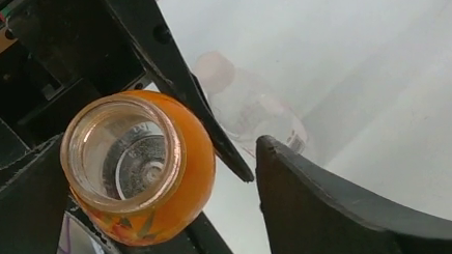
If a function returns true when its first argument is nearer the camera, does `check(the white cap seen at (x=214, y=69), the orange bottle seen at (x=137, y=154))` return true? -> No.
With view-space z negative in front of the camera, would the orange bottle seen at (x=137, y=154) or the white cap seen at (x=214, y=69) have a z of greater magnitude? Answer the orange bottle seen at (x=137, y=154) or the white cap seen at (x=214, y=69). -> The white cap.
Which is nearer the right edge of the frame, the orange bottle seen at (x=137, y=154) or the white cap seen at (x=214, y=69)? -> The white cap.
If someone slid the white cap seen at (x=214, y=69) farther out on the gripper's same side, would it move left or right as seen by the camera? -> Right.
Tapping the orange bottle seen at (x=137, y=154) on its left edge sends it which way, away from the centre or toward the centre of the image? -> Toward the centre.
Plotting raw top-origin pixel (x, y) centers on a standard y-up chart, which point sits nearer the chart's top, the white cap seen at (x=214, y=69) or the orange bottle seen at (x=137, y=154)? -> The orange bottle.
